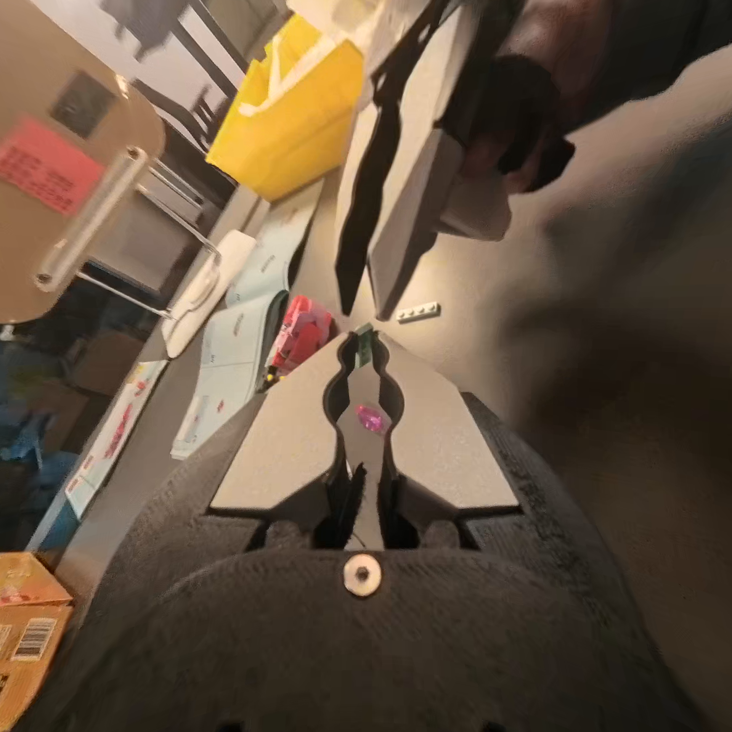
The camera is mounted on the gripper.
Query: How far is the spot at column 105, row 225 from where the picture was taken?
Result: Roughly 39.5 centimeters.
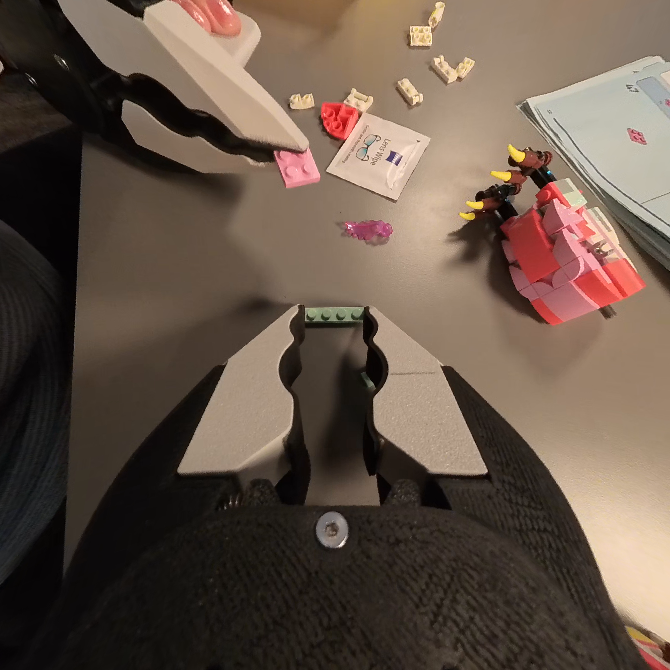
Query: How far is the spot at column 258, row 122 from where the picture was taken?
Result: Roughly 11.4 centimeters.
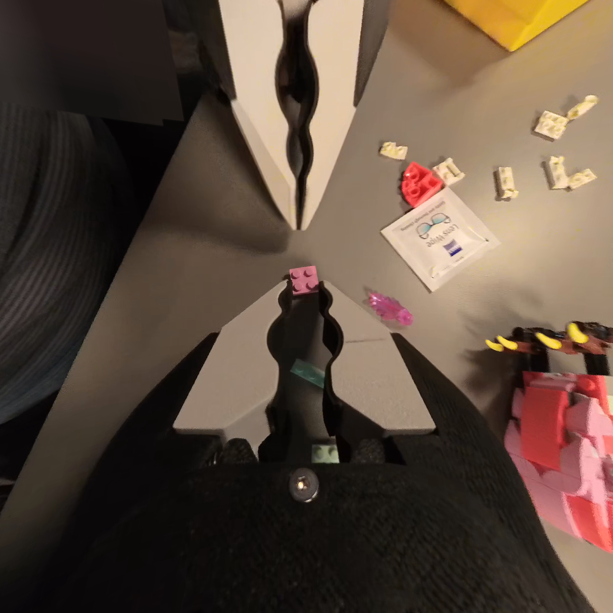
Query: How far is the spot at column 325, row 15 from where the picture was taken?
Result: Roughly 11.1 centimeters.
